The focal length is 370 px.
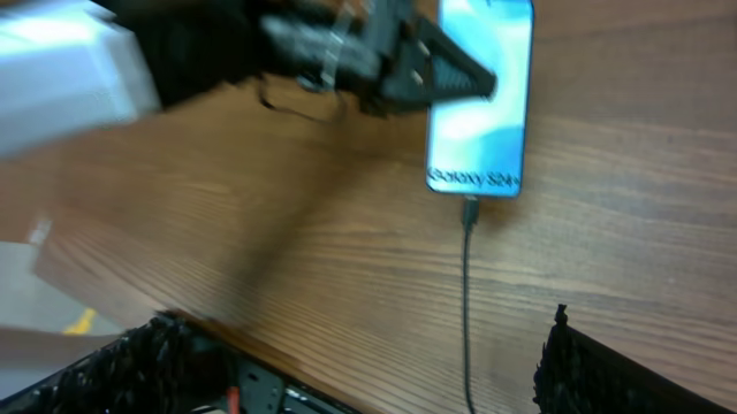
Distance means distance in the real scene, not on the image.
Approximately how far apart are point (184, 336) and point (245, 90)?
0.38 m

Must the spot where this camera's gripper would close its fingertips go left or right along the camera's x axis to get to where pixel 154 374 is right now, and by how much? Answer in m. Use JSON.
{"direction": "left", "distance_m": 0.046}

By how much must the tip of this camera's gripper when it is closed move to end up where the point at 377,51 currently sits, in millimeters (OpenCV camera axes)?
(8, -137, 153)

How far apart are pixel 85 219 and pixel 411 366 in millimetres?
664

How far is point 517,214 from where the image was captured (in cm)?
39.0

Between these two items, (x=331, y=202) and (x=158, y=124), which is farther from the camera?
(x=158, y=124)

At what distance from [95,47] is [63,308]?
69.7 cm

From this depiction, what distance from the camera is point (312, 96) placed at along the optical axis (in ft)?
1.75

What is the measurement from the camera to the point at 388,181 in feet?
1.50

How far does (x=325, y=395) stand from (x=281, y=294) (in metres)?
0.13

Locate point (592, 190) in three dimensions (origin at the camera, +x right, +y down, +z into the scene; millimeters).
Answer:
(224, -15, 366)

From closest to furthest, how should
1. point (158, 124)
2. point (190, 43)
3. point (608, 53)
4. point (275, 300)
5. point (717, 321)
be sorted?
point (190, 43) < point (717, 321) < point (608, 53) < point (275, 300) < point (158, 124)

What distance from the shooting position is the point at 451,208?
419mm

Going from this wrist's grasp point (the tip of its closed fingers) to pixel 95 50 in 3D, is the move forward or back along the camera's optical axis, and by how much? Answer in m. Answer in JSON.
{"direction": "forward", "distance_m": 0.086}

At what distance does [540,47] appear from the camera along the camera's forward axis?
414 millimetres

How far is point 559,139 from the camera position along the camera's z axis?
0.39 meters

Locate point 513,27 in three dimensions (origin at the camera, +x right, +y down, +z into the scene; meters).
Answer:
(0.114, -0.138, 0.287)

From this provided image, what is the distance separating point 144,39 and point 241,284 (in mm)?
384

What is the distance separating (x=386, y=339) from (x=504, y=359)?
4.97 inches

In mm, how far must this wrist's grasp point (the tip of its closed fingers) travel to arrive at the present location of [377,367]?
357

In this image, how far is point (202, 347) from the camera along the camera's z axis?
0.48 m

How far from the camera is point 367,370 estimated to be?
0.42 metres

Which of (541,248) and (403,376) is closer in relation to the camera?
(541,248)

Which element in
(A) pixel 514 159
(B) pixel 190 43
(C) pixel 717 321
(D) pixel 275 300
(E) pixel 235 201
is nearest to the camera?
(B) pixel 190 43

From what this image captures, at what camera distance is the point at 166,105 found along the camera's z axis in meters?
0.22

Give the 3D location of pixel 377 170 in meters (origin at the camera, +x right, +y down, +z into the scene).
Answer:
(0.015, -0.043, 0.467)
